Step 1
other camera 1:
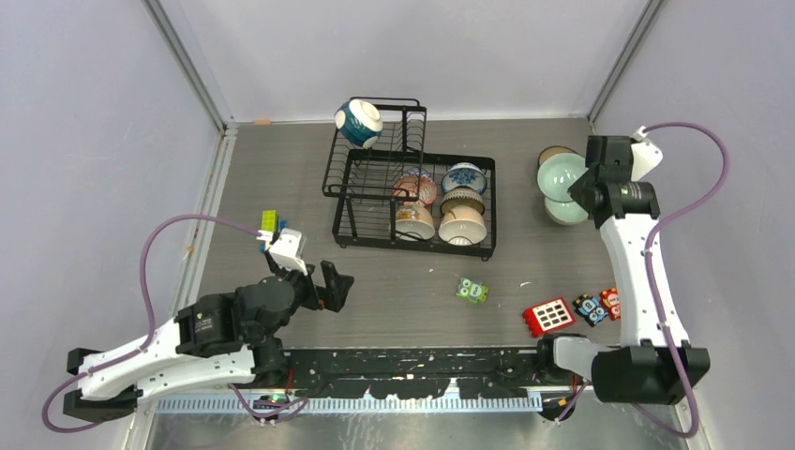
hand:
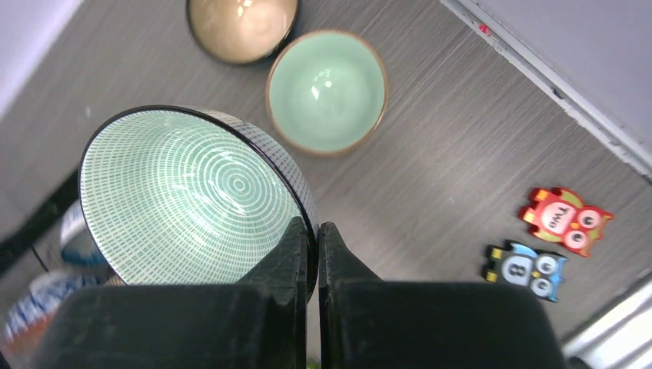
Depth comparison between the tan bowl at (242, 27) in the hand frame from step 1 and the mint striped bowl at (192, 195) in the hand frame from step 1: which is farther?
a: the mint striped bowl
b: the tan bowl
b
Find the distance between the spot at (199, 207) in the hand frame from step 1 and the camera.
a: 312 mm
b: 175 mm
b
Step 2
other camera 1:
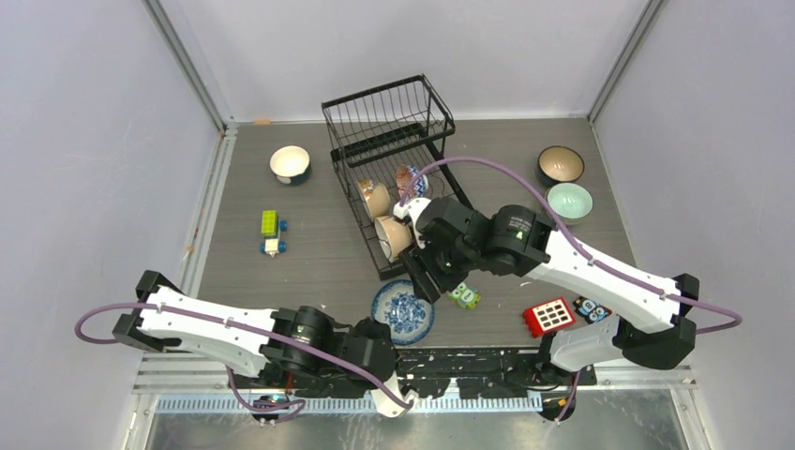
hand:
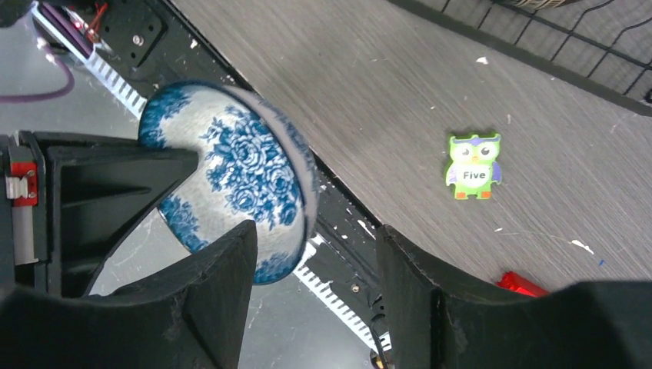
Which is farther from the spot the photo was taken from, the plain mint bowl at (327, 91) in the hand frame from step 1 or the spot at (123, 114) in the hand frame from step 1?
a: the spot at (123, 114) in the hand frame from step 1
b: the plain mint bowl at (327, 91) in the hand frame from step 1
b
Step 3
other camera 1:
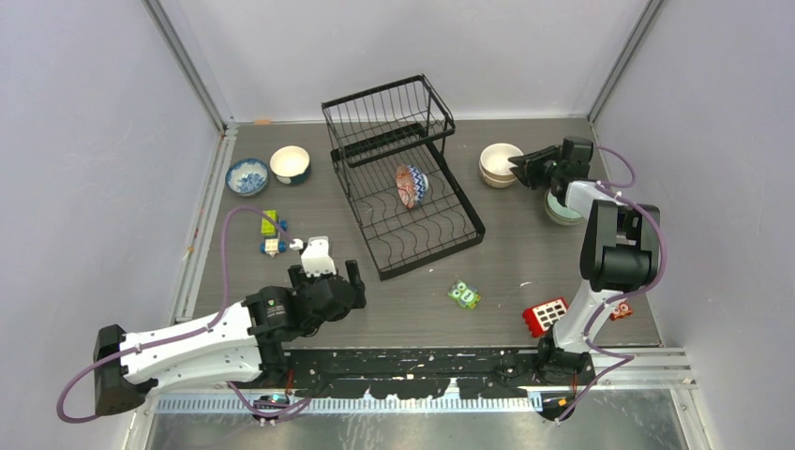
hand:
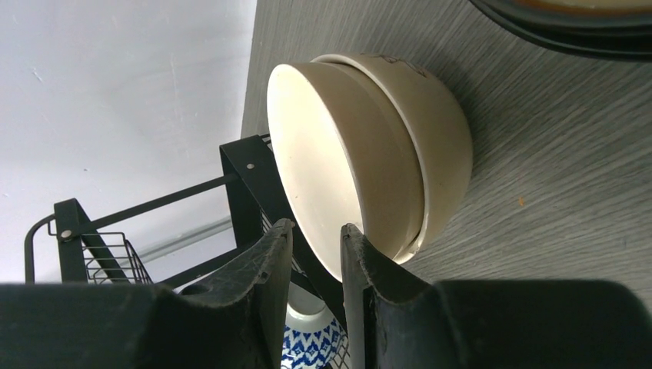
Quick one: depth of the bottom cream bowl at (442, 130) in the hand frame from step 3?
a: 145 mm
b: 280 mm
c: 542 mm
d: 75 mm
a
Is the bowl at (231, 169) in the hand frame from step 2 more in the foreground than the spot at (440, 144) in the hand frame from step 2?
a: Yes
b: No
a
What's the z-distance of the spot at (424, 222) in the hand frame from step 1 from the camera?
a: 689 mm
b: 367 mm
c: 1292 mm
b
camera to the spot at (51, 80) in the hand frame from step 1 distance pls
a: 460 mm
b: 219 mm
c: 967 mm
a
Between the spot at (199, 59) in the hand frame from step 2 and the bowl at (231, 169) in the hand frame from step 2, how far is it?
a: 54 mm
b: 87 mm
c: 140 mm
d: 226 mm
d
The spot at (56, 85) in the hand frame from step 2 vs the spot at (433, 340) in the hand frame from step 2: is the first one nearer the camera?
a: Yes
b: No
b
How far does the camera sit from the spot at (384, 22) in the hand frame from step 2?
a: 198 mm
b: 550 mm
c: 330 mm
c
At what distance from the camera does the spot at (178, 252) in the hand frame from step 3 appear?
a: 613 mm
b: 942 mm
b
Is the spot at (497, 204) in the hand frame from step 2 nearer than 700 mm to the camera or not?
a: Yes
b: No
a
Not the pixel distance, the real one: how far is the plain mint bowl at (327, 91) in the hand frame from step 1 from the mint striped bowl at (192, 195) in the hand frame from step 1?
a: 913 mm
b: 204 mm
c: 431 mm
b
